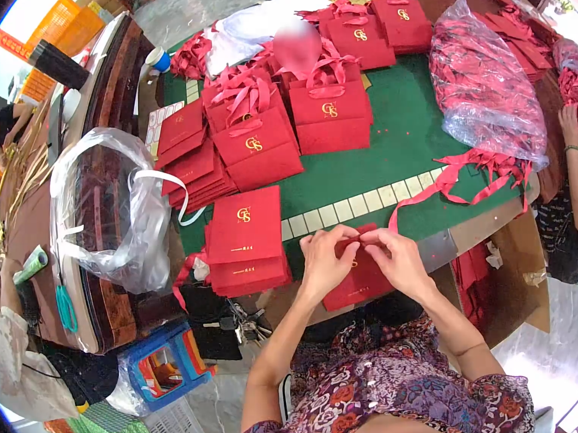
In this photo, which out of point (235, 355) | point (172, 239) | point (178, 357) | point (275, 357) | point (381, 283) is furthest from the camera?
point (178, 357)

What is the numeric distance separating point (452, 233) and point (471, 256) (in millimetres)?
428

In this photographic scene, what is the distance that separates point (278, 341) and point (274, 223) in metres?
0.20

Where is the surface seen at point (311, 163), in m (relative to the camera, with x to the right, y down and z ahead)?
(0.045, -0.106, 0.462)

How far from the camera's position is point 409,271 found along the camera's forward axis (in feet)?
1.00

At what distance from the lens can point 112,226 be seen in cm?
38.6

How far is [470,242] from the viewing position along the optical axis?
1.260ft

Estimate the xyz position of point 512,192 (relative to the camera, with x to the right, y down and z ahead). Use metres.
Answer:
(0.515, -0.057, 0.352)

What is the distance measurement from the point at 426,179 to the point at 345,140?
0.617ft

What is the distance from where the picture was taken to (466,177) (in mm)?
386

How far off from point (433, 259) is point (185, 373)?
1.01m

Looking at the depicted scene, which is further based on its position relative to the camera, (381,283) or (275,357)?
(381,283)

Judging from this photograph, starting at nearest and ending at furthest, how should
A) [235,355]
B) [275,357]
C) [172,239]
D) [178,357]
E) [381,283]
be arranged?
[275,357] → [381,283] → [235,355] → [172,239] → [178,357]

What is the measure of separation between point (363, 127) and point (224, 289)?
409mm

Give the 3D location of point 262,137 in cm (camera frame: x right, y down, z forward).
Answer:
(-5.1, -14.9, 42.7)

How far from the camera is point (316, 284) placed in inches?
13.17

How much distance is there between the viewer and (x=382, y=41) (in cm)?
40.0

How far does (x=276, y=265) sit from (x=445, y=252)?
0.34 meters

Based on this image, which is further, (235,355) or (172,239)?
(172,239)

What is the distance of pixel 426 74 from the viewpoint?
0.43 meters

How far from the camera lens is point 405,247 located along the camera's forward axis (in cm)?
31.4

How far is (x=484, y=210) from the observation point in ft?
1.23

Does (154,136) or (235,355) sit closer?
(235,355)
